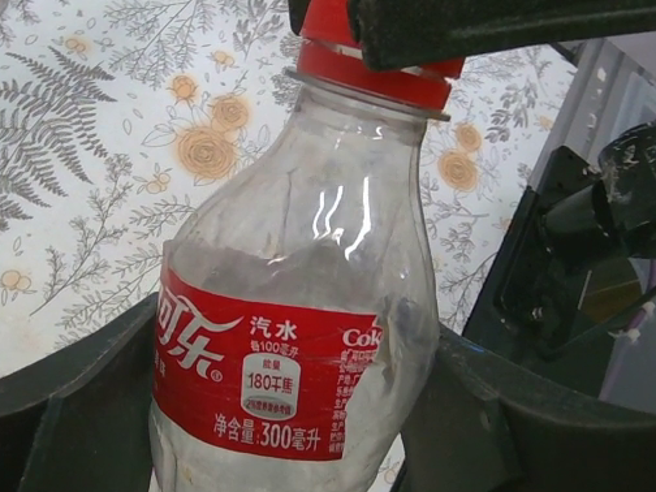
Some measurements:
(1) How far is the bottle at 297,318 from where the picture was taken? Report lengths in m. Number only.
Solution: 0.09
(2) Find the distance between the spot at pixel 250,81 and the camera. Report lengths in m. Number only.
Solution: 0.40
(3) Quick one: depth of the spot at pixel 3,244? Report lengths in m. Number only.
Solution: 0.29
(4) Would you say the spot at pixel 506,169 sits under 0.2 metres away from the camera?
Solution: Nope.
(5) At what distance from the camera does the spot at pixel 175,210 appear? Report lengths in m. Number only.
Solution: 0.34
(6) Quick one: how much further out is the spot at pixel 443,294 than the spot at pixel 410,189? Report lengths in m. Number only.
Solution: 0.31
